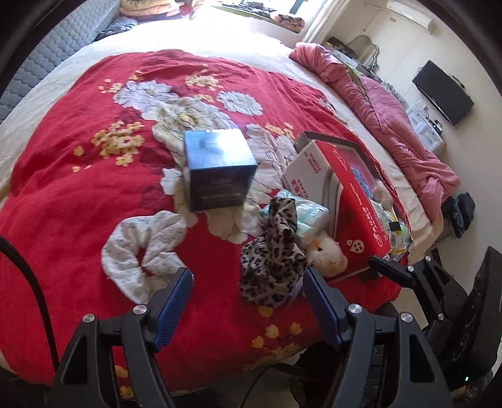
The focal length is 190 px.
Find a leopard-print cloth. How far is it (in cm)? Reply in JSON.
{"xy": [272, 262], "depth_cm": 16.7}
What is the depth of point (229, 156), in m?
0.200
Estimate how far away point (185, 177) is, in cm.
21.4
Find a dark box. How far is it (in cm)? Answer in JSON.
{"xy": [220, 169], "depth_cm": 19.0}
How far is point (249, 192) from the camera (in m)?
0.266
